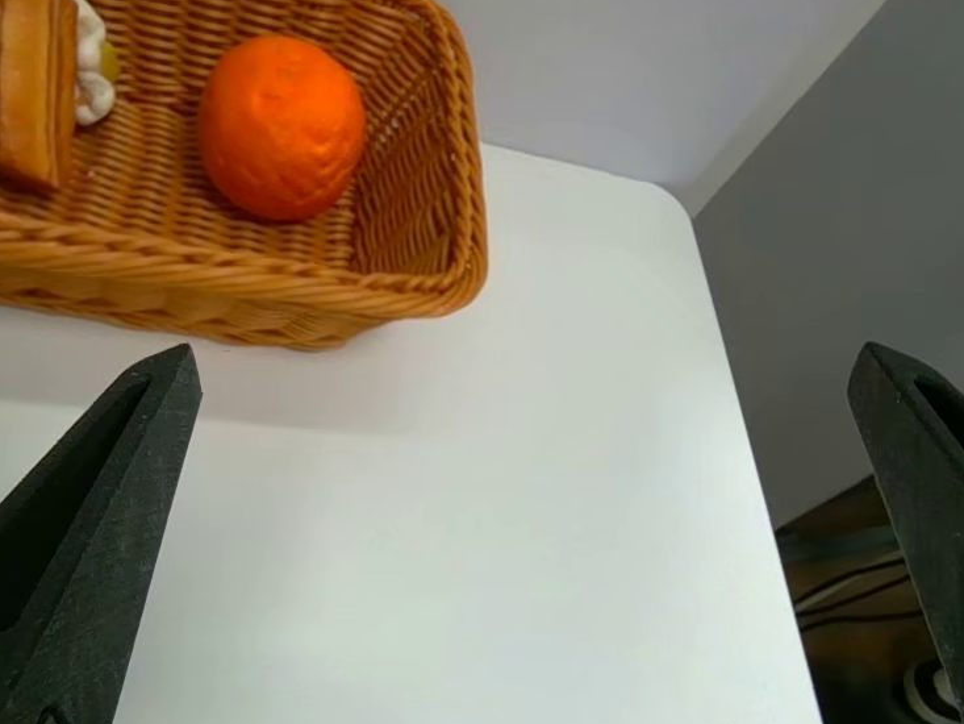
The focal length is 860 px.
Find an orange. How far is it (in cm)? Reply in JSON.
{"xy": [279, 98], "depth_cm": 35.4}
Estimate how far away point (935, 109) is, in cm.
55.7
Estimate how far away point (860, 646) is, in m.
1.336
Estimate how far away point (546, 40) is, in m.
0.454
